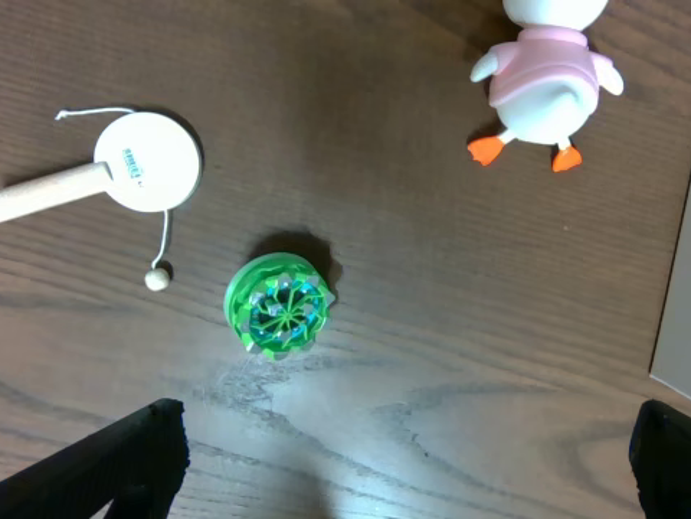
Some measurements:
tell me up or down in the wrist image to point at the pink-and-white toy located at (550, 74)
1. down
2. up
2

The pink-and-white toy located at (550, 74) is to the right of the end effector, true?
1. Yes
2. No
1

Check the distance from my fingertips to the green toy located at (278, 294).
1. 8.1 cm
2. 4.5 cm
3. 14.7 cm
4. 26.7 cm
3

What depth would a depth sensor at the camera report for the pink-and-white toy located at (550, 74)?
1. 21.9 cm
2. 94.1 cm
3. 45.4 cm
4. 10.6 cm
1

